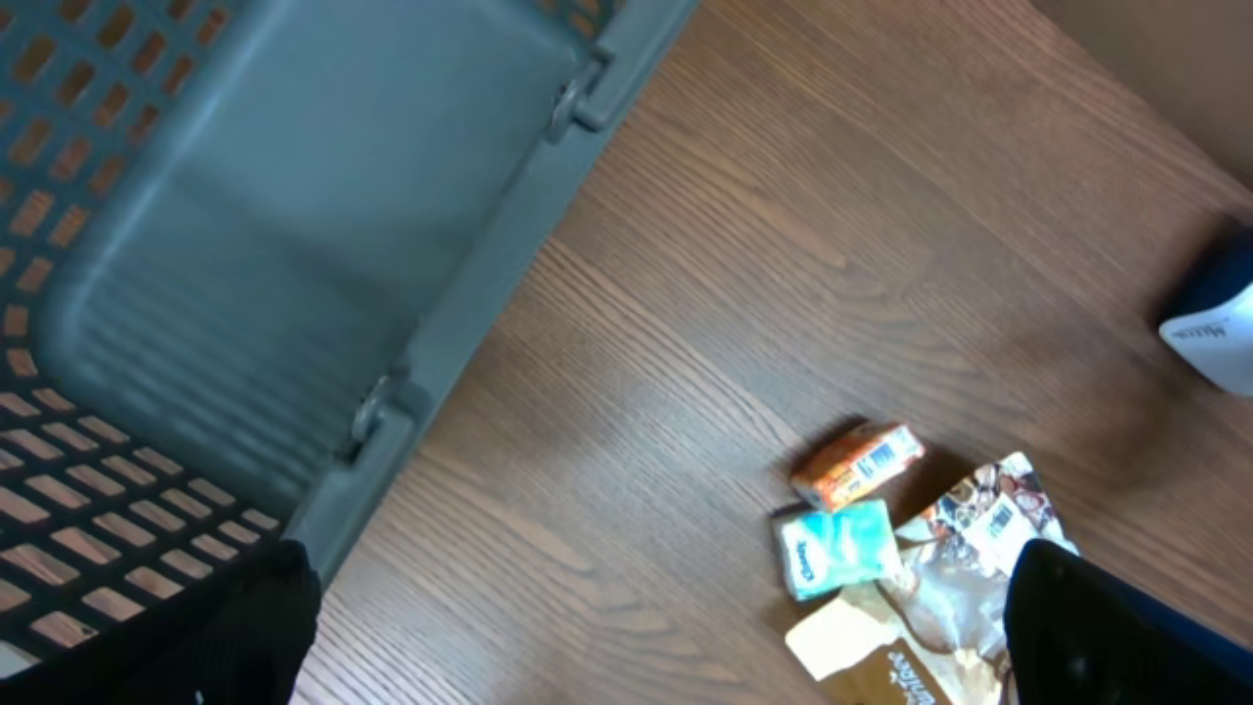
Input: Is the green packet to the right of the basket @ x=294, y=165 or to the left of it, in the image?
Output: Right.
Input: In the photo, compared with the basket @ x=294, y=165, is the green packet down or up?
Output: Down.
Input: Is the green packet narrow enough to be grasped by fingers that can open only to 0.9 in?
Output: No.
